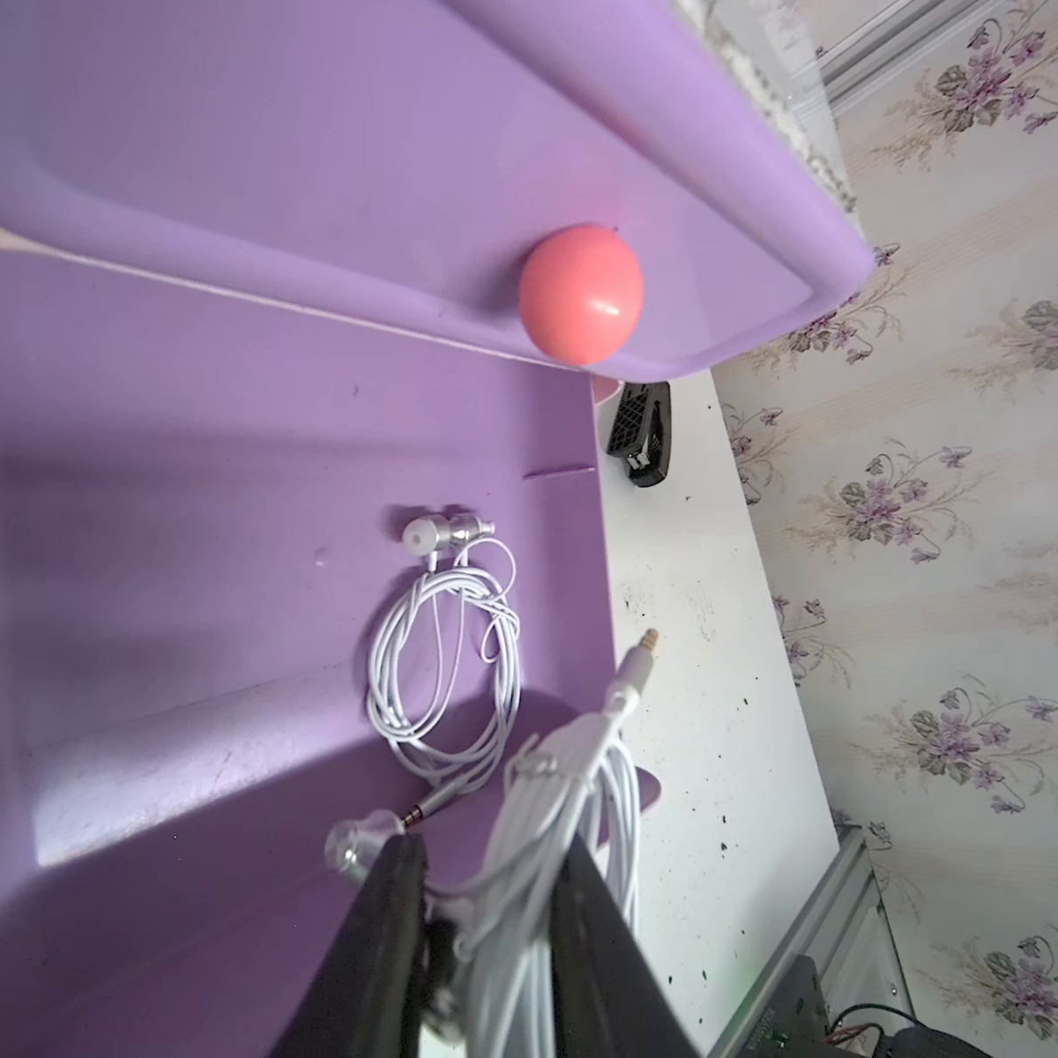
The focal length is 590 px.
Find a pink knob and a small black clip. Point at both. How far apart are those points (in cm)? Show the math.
Pink knob: pixel (582, 280), depth ~ 10.1 cm
Small black clip: pixel (641, 428), depth ~ 47.5 cm
Difference in the image plane ~ 11.2 cm
Depth difference = 47.5 - 10.1 = 37.4 cm
Distance = sqrt(difference in the image plane**2 + depth difference**2) = sqrt(11.2**2 + 37.4**2) = 39.0 cm
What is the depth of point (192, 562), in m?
0.164
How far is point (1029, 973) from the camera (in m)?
0.571
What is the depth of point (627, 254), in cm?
10.6
